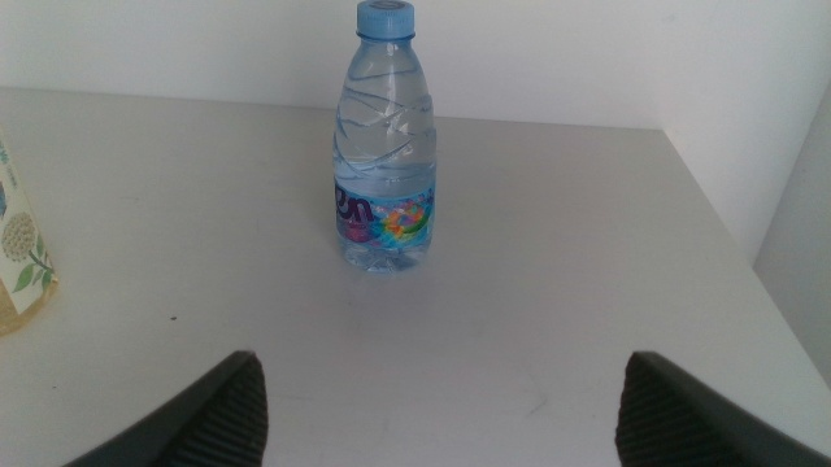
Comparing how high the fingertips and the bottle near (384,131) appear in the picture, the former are lower.
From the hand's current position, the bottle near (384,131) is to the left.
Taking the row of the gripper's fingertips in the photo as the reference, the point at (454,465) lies below it.
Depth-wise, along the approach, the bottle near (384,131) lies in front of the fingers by 24cm.
